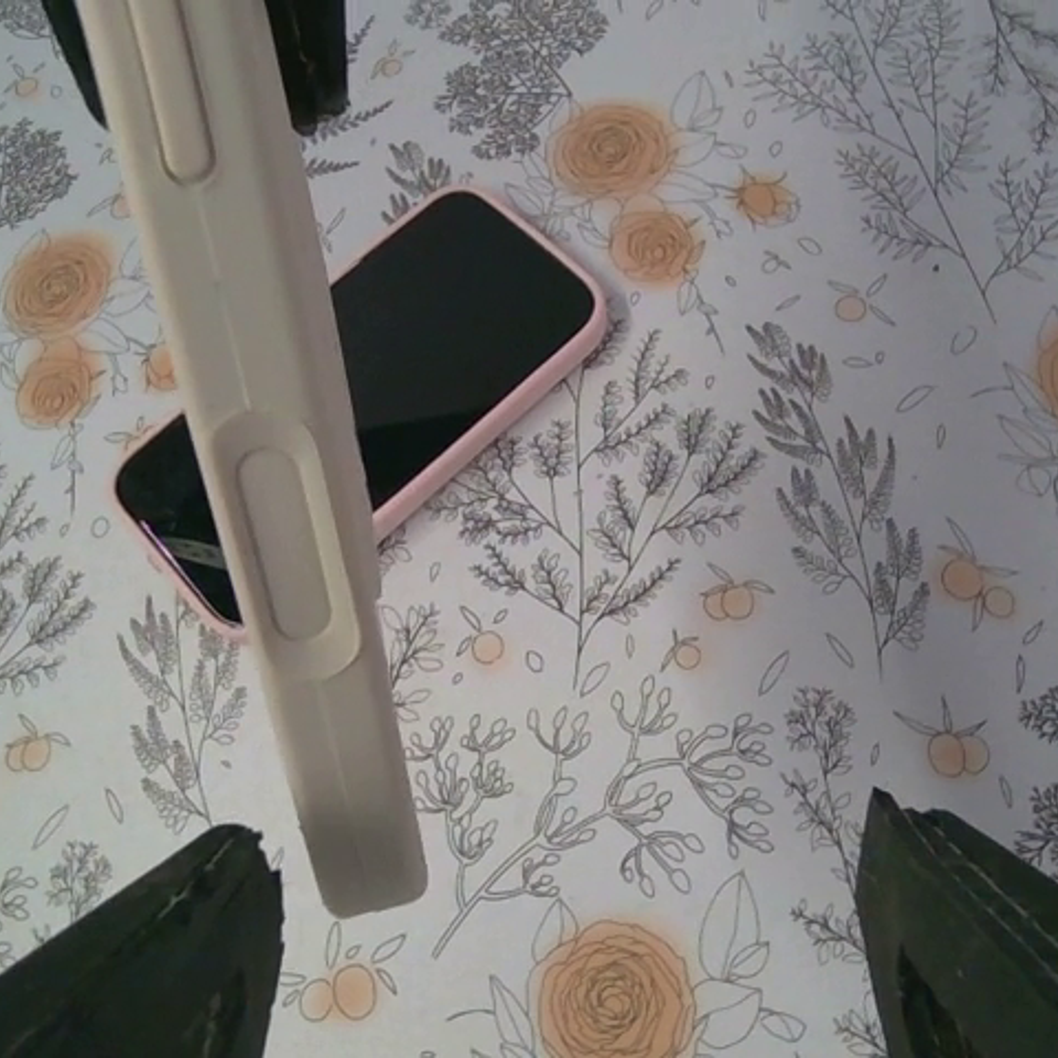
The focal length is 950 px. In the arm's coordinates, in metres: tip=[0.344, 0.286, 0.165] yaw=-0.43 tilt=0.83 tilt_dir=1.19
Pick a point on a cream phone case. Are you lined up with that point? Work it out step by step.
Cream phone case: pixel (181, 54)
Spot straight below the gripper: (624, 901)
Offset right in the picture: about -0.026 m
Offset up in the picture: about 0.053 m
Picture right, in the arm's axes = (cos(yaw), sin(yaw)) = (cos(-0.43), sin(-0.43)) = (0.909, -0.417)
Picture up, in the arm's axes = (-sin(yaw), cos(yaw)) = (0.417, 0.909)
Move = offset right * picture right + offset up * picture up = -0.026 * (0.909, -0.417) + 0.053 * (0.417, 0.909) = (-0.002, 0.059) m
Target = tip + move = (0.344, 0.286) + (-0.002, 0.059) = (0.342, 0.345) m
Length of the move = sqrt((-0.002)^2 + 0.059^2) = 0.059 m
Lined up (within 0.02 m)? 0.059 >= 0.02, so no
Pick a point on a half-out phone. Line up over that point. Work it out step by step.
Half-out phone: pixel (468, 307)
Spot straight below the gripper: (624, 901)
Offset right in the picture: about -0.044 m
Offset up in the picture: about 0.168 m
Picture right, in the arm's axes = (cos(yaw), sin(yaw)) = (cos(-0.43), sin(-0.43)) = (0.909, -0.417)
Picture up, in the arm's axes = (-sin(yaw), cos(yaw)) = (0.417, 0.909)
Move = offset right * picture right + offset up * picture up = -0.044 * (0.909, -0.417) + 0.168 * (0.417, 0.909) = (0.030, 0.171) m
Target = tip + move = (0.344, 0.286) + (0.030, 0.171) = (0.374, 0.457) m
Length of the move = sqrt(0.030^2 + 0.171^2) = 0.174 m
Lined up to begin with (within 0.02 m)? 0.174 >= 0.02, so no
